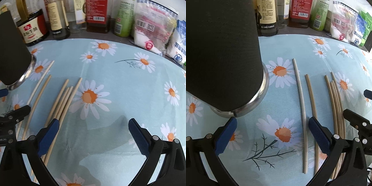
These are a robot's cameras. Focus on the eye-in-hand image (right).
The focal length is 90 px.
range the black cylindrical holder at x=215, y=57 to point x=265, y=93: 9.3 centimeters
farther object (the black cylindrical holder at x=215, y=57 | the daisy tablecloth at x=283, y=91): the daisy tablecloth
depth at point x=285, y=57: 16.0 centimeters
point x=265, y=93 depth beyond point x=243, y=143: 3.0 centimeters
